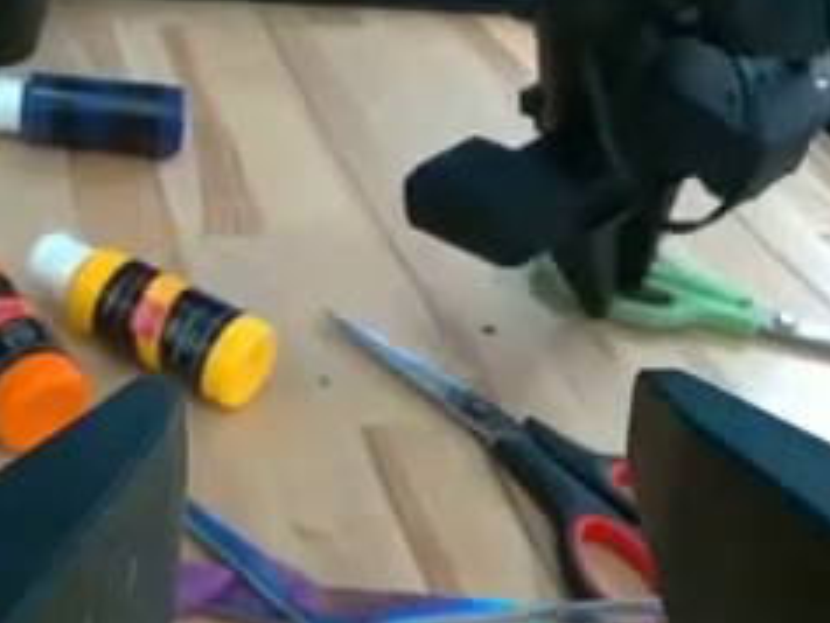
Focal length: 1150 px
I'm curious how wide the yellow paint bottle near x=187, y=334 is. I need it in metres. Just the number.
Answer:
0.033
